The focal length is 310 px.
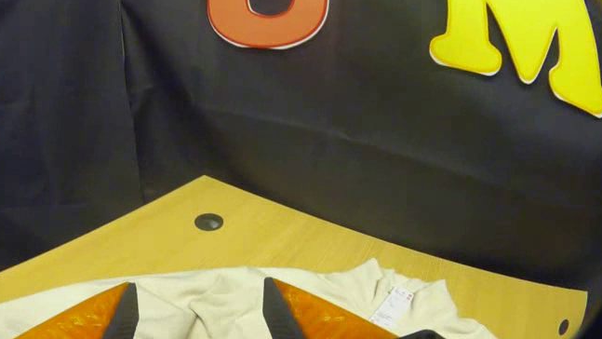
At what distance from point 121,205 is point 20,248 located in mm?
443

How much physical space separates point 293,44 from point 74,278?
1.885ft

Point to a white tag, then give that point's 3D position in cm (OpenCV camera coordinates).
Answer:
[394,304], at (15.1, 21.3, 38.2)

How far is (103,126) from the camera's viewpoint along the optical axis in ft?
2.294

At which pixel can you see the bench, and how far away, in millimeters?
(273, 241), 515 millimeters

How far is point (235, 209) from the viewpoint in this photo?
58.6 centimetres

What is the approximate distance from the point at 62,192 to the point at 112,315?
862mm

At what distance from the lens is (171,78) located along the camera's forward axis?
0.644m

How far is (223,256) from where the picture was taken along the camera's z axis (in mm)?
454

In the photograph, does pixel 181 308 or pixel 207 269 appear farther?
pixel 207 269

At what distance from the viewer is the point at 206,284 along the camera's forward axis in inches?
14.38

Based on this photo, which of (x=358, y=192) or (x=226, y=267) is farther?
(x=358, y=192)

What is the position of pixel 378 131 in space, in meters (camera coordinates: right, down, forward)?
(0.138, -0.071, 0.510)

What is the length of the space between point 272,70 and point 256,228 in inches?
13.16

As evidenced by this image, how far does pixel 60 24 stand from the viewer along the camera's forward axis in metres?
0.491

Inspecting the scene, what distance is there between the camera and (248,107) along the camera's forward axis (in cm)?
58.8

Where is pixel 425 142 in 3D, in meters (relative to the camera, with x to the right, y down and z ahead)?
(0.218, -0.049, 0.480)

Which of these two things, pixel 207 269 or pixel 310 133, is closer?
pixel 207 269

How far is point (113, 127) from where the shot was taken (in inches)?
28.37
